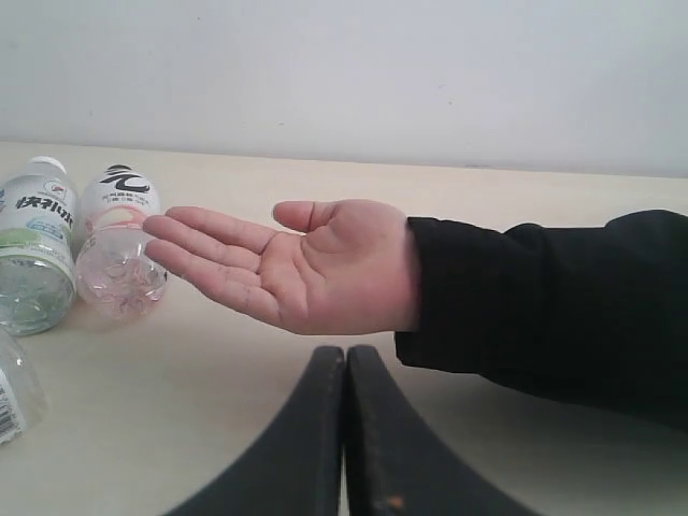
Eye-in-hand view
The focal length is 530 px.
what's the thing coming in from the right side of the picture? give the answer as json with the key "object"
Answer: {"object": "a person's arm in a black sleeve with an open hand"}
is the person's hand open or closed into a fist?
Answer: open, palm showing
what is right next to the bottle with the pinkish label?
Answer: another clear bottle with a green and white label is right next to it, on its left.
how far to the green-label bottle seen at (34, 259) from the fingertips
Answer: About 0.331 meters.
